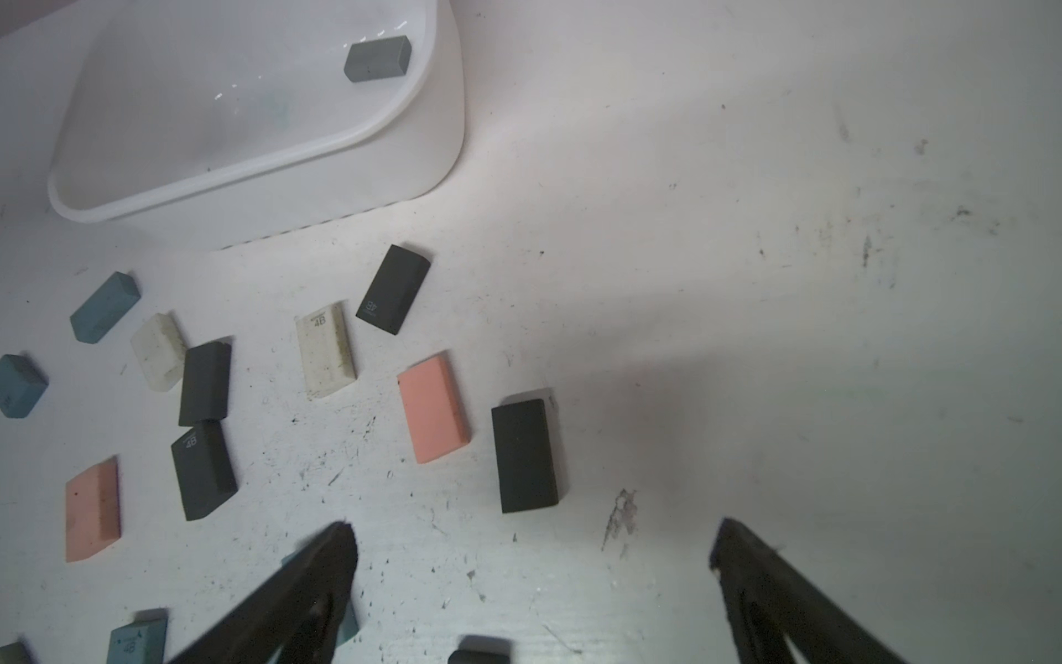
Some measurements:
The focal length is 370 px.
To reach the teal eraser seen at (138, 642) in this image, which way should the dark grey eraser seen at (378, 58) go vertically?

Down.

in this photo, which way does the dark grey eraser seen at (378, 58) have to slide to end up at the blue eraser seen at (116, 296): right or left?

Left.

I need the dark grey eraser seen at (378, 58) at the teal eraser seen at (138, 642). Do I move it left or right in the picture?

Left.

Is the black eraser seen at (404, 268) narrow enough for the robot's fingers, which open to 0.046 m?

Yes.

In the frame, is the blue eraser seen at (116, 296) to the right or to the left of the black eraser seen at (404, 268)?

Left.

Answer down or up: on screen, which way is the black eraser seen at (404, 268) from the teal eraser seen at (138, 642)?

Up.

